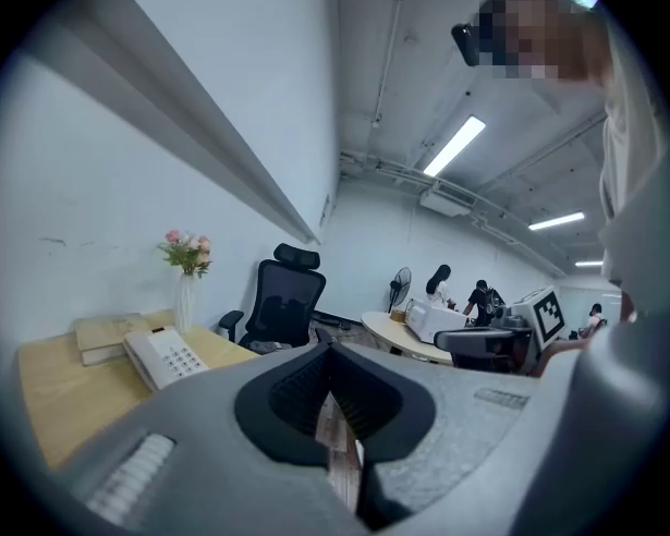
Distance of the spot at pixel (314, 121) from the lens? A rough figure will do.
It's about 104 centimetres away.
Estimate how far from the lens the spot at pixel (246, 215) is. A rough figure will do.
That's 93 centimetres.
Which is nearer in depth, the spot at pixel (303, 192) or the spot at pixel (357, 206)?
The spot at pixel (303, 192) is closer to the camera.
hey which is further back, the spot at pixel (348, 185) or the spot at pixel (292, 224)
I'd go with the spot at pixel (348, 185).
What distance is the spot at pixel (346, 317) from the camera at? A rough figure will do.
Roughly 329 centimetres from the viewpoint.
